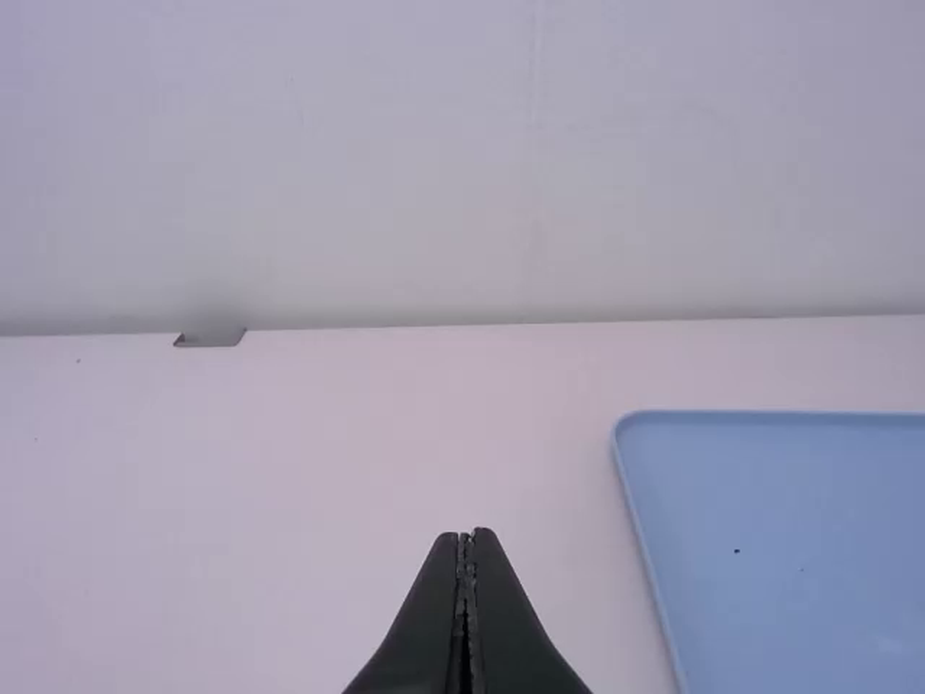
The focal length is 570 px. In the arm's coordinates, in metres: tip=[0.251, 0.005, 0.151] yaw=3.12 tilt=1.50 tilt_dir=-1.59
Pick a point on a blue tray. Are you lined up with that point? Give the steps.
Blue tray: pixel (779, 550)
Where the gripper would land if lowered vertically: below the image
Error right in the image: about 0.178 m
Error up in the image: about 0.161 m
Image right, in the arm's axes = (cos(yaw), sin(yaw)) = (cos(3.12), sin(3.12)) = (-1.000, 0.022)
Image up, in the arm's axes = (-sin(yaw), cos(yaw)) = (-0.022, -1.000)
Move = error right * image right + error up * image up = 0.178 * (-1.000, 0.022) + 0.161 * (-0.022, -1.000) = (-0.182, -0.157) m
Goal = tip + move = (0.251, 0.005) + (-0.182, -0.157) = (0.069, -0.152) m
Distance to move = sqrt((-0.182)^2 + (-0.157)^2) = 0.240 m
Lined up (within 0.02 m)? 0.240 >= 0.02, so no
